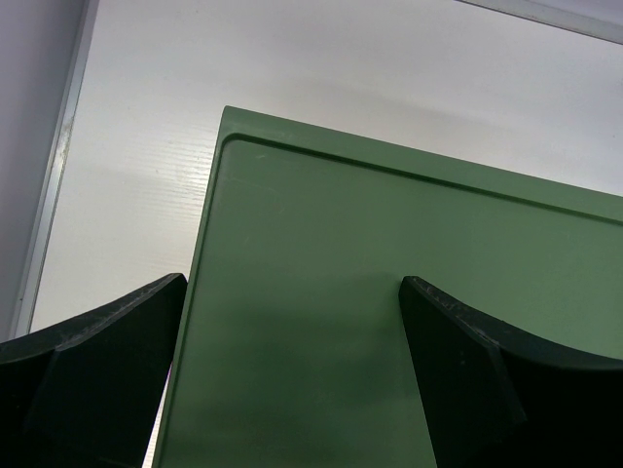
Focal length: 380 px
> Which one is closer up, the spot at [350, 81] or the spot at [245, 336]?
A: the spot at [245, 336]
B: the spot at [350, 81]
A
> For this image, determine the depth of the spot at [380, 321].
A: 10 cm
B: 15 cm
B
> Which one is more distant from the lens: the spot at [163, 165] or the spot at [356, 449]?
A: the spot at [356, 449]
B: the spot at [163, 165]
B
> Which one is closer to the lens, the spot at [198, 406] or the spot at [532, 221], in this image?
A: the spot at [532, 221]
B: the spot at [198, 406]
B
